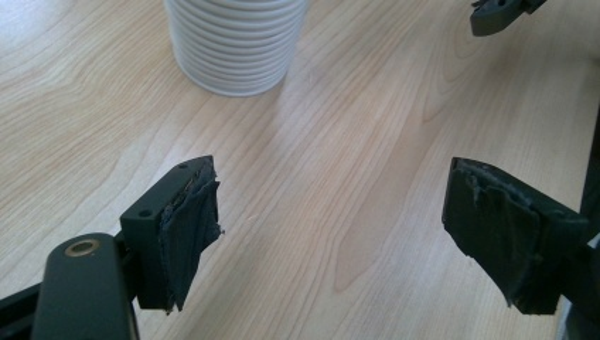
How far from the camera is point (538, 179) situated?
0.217 meters

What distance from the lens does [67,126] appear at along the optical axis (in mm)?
155

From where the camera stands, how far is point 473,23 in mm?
142

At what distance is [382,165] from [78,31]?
7.66 inches

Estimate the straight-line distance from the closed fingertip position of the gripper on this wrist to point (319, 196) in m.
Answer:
0.061

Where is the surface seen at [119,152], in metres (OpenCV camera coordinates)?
(-0.093, -0.009, 0.157)

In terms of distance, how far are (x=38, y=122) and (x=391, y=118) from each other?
0.199 meters

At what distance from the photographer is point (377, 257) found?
169 mm

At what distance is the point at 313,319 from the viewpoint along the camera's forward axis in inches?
5.92

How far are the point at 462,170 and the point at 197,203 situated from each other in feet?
0.231

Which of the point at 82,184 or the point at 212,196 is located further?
the point at 82,184

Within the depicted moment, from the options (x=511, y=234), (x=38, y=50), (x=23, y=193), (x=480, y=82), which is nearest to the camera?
(x=511, y=234)

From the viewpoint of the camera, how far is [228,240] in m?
0.154

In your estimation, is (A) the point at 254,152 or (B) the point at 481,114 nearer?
(A) the point at 254,152

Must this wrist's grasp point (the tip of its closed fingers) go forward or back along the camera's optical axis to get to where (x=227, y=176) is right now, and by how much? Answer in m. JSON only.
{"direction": "forward", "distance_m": 0.052}

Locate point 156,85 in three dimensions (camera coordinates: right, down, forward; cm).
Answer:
(-8.2, -4.8, 17.4)

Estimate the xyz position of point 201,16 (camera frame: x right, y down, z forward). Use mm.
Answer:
(-43, -67, 132)

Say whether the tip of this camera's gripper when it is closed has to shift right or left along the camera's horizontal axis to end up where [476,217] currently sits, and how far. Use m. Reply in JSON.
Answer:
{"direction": "right", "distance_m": 0.036}

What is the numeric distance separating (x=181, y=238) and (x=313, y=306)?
4.00 inches

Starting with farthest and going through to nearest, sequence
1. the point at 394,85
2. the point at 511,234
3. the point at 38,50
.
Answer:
the point at 394,85
the point at 38,50
the point at 511,234

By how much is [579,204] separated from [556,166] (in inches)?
1.18

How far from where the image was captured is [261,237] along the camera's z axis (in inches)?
6.23

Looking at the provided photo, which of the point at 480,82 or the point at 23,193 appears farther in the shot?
the point at 480,82

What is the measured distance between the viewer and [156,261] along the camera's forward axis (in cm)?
6.5

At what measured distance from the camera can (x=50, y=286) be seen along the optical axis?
0.051 m

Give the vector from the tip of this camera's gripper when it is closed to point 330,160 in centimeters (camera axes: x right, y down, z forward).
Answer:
(0.8, -1.3, 7.0)

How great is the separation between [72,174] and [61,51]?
0.243 feet
